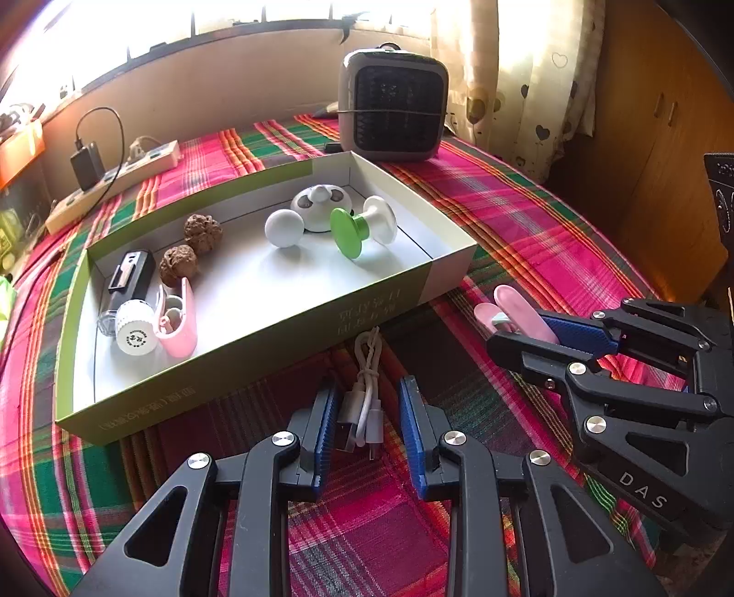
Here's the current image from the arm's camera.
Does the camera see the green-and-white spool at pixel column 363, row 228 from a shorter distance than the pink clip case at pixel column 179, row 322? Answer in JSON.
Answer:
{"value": false}
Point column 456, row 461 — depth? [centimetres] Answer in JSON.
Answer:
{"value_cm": 7.2}
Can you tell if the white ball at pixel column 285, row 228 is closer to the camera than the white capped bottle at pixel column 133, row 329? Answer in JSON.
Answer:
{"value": false}
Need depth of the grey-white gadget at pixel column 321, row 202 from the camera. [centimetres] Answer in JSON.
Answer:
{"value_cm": 18.8}
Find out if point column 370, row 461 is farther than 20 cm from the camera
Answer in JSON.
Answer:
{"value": false}
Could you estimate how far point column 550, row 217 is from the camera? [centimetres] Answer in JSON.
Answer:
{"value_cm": 25.5}
